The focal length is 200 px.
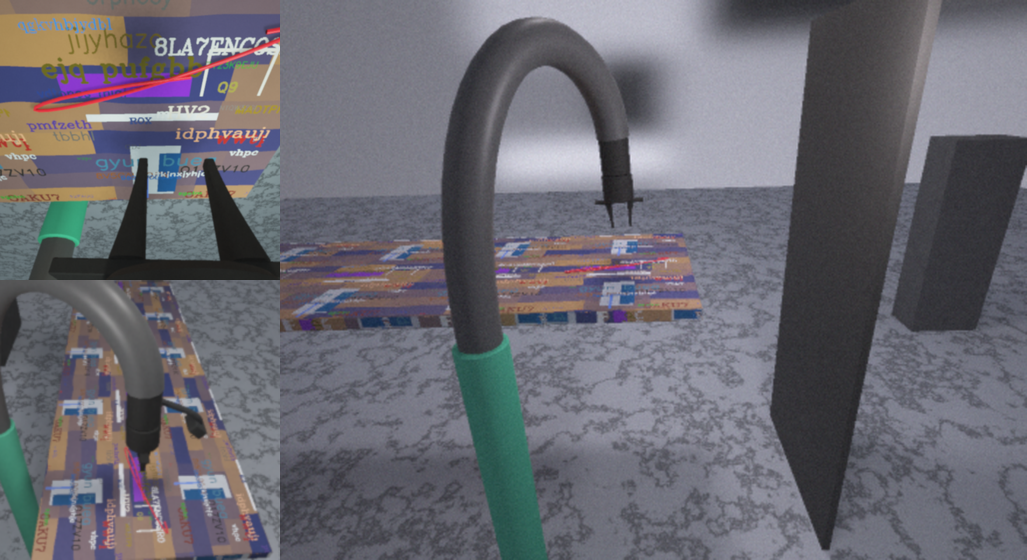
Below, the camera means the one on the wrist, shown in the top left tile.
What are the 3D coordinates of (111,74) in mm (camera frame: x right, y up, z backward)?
(-28, 65, -197)

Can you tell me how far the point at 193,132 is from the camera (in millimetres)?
249

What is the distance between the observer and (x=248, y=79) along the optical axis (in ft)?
0.652

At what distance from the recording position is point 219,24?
0.165 meters

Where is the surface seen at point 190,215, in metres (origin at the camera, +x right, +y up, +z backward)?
(0.506, -0.749, -1.962)

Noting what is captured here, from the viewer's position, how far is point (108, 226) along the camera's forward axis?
2133mm

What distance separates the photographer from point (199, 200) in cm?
176.5

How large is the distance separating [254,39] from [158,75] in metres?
0.091

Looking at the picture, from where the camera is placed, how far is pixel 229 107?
8.74 inches

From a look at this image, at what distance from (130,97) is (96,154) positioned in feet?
0.344

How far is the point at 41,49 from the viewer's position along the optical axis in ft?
0.599

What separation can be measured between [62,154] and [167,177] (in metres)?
0.159

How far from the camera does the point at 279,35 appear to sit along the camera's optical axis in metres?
0.170

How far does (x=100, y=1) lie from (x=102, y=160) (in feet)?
0.627

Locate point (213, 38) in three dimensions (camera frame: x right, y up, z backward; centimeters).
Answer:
(6.5, 8.9, -17.3)

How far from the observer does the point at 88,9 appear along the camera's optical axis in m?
0.160

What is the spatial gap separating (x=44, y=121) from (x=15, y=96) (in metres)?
0.039
